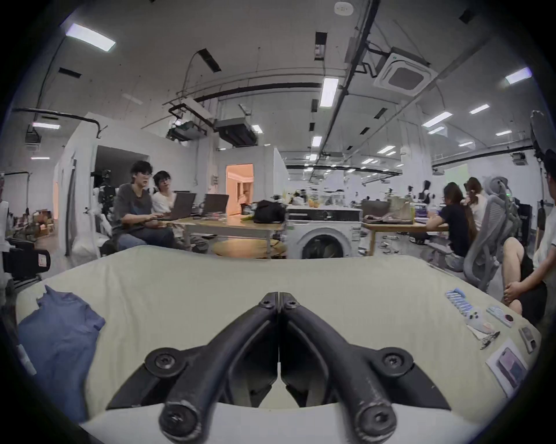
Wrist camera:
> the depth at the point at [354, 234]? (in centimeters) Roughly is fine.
around 119 centimeters
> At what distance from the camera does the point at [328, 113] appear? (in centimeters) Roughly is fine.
around 620 centimeters
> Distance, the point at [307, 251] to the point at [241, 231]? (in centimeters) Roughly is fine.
around 54 centimeters
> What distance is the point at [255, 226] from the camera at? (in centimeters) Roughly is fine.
around 108 centimeters
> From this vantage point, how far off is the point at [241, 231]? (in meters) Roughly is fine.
around 1.11 meters
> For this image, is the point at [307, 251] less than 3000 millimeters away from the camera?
yes
